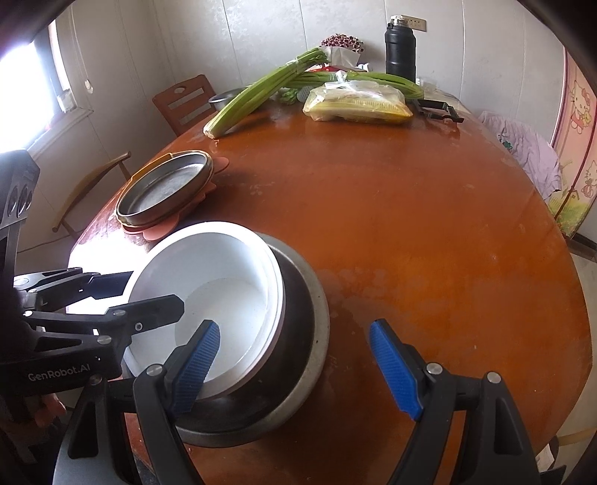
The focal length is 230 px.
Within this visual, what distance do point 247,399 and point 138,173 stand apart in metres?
0.346

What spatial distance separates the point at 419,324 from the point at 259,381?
0.397ft

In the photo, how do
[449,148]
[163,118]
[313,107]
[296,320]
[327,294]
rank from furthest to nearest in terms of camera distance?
[163,118] > [313,107] > [449,148] > [327,294] > [296,320]

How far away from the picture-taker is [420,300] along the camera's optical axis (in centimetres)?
16.1

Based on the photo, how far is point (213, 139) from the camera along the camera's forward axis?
0.425m

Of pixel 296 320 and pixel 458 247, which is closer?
pixel 296 320

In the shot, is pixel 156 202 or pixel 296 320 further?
pixel 156 202

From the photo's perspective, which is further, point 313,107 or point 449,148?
point 313,107

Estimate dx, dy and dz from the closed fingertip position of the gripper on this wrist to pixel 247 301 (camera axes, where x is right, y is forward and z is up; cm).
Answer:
(-3.3, 2.1, 1.0)

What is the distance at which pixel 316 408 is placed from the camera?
12.7 cm

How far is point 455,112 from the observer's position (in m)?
0.380

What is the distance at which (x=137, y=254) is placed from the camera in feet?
0.783

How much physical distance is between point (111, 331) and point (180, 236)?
0.261 ft

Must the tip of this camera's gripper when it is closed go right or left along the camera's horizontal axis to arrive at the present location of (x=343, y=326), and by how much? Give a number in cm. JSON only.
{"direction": "right", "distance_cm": 3.3}

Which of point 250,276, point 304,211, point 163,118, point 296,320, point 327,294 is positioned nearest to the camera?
point 296,320

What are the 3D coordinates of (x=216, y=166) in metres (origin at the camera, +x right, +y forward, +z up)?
(-0.106, 0.274, 0.126)

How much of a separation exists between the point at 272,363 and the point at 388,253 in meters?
0.139

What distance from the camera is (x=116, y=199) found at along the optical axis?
0.360 m

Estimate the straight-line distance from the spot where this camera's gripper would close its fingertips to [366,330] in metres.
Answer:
0.057

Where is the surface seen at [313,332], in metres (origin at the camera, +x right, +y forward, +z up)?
(0.009, 0.115, -0.037)

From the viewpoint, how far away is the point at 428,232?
0.199m

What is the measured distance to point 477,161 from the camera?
10.92 inches

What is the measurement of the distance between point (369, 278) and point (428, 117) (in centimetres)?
48.7

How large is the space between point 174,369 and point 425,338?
0.158m

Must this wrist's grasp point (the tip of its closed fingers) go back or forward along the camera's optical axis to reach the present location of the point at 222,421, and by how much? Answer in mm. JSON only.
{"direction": "back", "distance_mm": 39}

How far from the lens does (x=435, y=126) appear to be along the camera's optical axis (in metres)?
0.369

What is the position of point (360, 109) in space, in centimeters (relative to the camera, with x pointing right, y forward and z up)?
(12.1, 34.6, 28.2)
